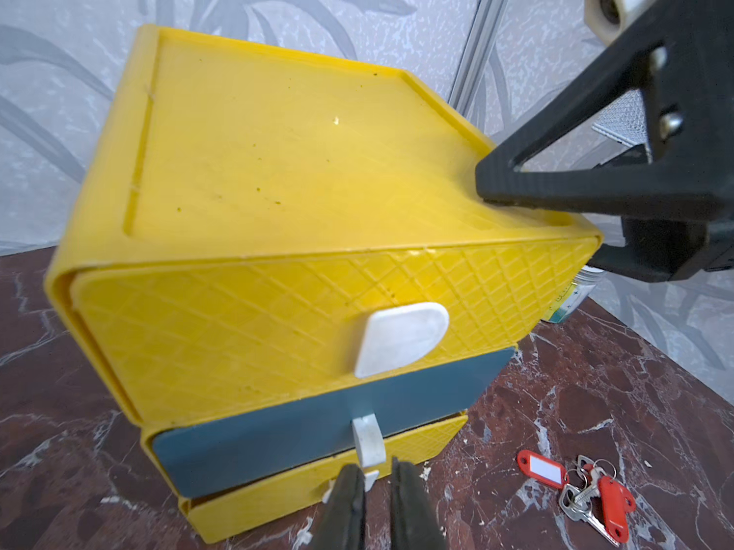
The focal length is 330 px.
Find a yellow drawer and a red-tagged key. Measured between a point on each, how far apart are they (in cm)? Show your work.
Yellow drawer: pixel (273, 497), depth ~ 19.3 cm
Red-tagged key: pixel (538, 467), depth ~ 30.7 cm
Gap across the image ~ 21.4 cm
Depth gap = 30.7 - 19.3 = 11.4 cm
Distance = sqrt(gap across the image**2 + depth gap**2) = sqrt(21.4**2 + 11.4**2) = 24.2 cm
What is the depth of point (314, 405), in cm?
13.6
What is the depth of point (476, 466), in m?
0.298
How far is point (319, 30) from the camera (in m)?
0.436
